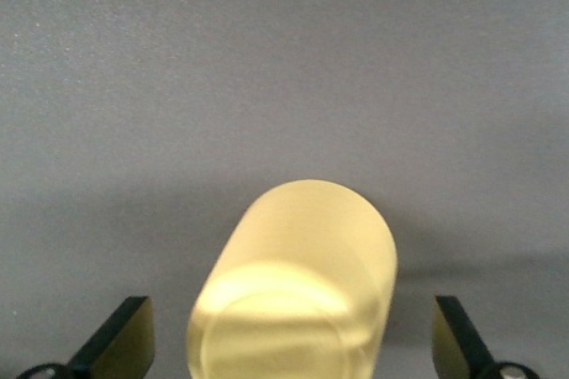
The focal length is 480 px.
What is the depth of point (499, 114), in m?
0.204
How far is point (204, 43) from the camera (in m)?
0.215
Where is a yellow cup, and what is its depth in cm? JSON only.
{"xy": [290, 312], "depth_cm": 13.5}
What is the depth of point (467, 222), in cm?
21.1
